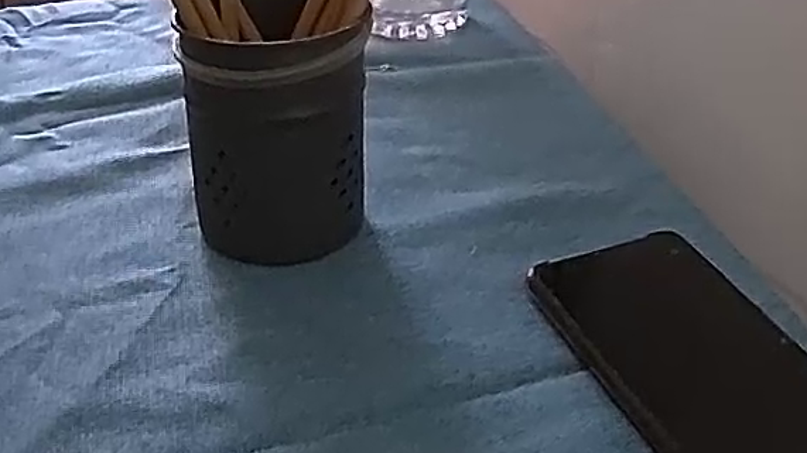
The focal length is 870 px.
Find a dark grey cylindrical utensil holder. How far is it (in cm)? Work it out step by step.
Position in the image: (272, 112)
Opposite edges: (188, 123), (362, 123)
Apparent span = 362 − 188 = 174 px
Physical span ≈ 7.0 cm
Distance = focal length × physical span ÷ apparent span = 870 × 7.0 ÷ 174 = 35.0 cm
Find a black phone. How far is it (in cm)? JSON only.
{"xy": [751, 424], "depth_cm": 28.3}
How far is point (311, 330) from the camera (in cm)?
32.7
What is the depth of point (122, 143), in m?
0.440
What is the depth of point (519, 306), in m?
0.347
